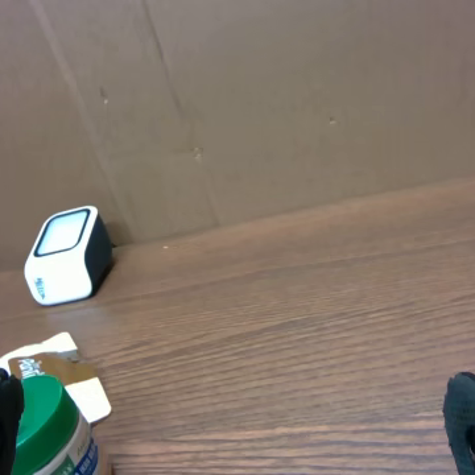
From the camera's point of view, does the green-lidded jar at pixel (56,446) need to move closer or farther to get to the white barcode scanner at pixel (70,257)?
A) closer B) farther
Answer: B) farther
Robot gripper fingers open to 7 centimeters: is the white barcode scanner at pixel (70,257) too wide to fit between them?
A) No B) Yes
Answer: B) Yes
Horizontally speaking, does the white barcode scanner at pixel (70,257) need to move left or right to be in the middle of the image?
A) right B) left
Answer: A) right
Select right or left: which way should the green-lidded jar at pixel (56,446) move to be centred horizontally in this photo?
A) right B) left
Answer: A) right
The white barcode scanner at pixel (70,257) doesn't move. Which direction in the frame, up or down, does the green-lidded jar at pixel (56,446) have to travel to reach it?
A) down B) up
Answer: B) up
